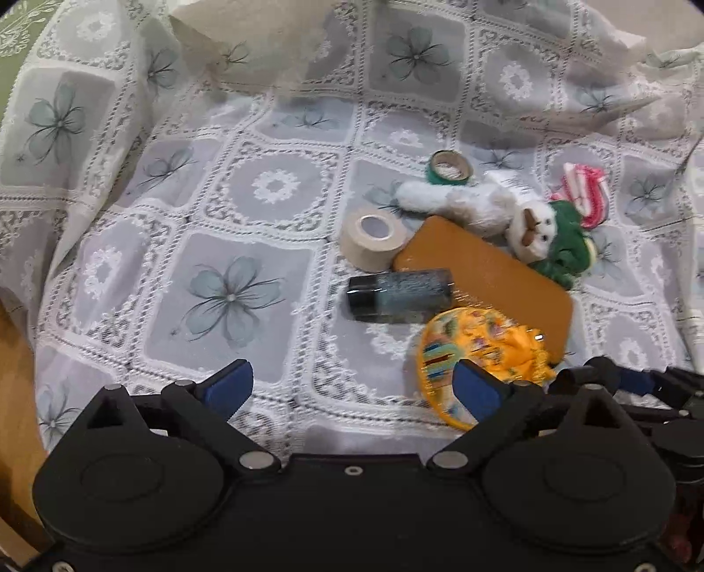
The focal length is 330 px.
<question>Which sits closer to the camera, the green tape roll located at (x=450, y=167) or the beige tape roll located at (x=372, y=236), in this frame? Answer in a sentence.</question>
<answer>Measured from the camera, the closer of the green tape roll located at (x=450, y=167) and the beige tape roll located at (x=372, y=236) is the beige tape roll.</answer>
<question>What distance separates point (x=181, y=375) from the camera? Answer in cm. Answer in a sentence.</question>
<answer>The estimated depth of point (x=181, y=375) from the camera is 18.3 centimetres.</answer>
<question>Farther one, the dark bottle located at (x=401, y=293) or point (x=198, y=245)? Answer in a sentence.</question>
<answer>Between the dark bottle located at (x=401, y=293) and point (x=198, y=245), the one lying at greater depth is point (x=198, y=245).</answer>
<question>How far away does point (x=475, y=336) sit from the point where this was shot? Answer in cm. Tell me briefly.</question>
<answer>The depth of point (x=475, y=336) is 17.2 centimetres.</answer>
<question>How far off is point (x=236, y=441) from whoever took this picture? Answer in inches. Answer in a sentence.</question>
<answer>In this image, the depth of point (x=236, y=441) is roughly 2.6 inches.</answer>
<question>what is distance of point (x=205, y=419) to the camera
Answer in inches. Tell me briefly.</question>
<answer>From the lens, point (x=205, y=419) is about 2.9 inches away.</answer>
